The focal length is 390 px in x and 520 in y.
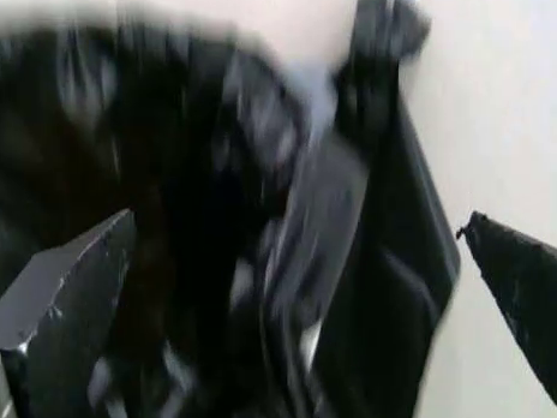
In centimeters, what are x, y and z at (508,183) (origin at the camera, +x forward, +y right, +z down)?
(40.8, 23.4, -2.0)

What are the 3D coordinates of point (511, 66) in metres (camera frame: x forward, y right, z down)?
(0.399, 0.232, -0.106)

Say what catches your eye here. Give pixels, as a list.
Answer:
- garbage bag (154, 225)

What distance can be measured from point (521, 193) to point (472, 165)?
51 millimetres

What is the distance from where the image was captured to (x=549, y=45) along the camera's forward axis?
39.0 cm

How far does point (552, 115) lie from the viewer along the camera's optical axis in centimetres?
39.4

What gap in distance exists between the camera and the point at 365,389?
0.415m

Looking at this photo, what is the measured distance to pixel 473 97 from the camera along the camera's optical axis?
410 millimetres

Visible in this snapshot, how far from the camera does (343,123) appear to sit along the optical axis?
396 millimetres

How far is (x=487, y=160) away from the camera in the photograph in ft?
1.349

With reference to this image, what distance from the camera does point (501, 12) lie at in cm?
39.8

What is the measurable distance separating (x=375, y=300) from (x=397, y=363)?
50 millimetres

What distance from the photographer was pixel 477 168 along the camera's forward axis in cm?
41.4

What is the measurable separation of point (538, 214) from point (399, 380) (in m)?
0.189

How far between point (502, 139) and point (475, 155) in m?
0.026
